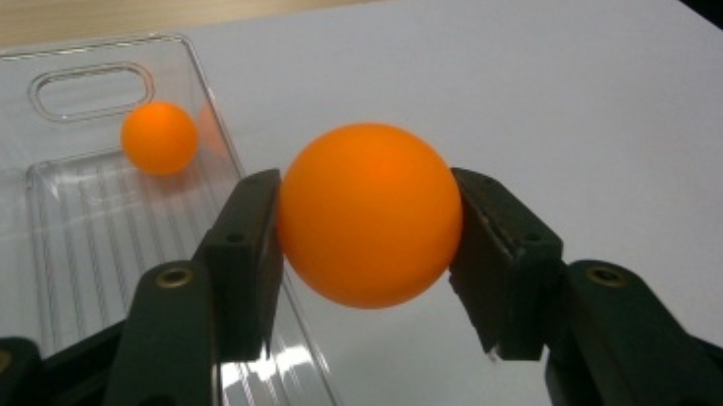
The true width of the orange ball at 158,133 is 3.9cm.
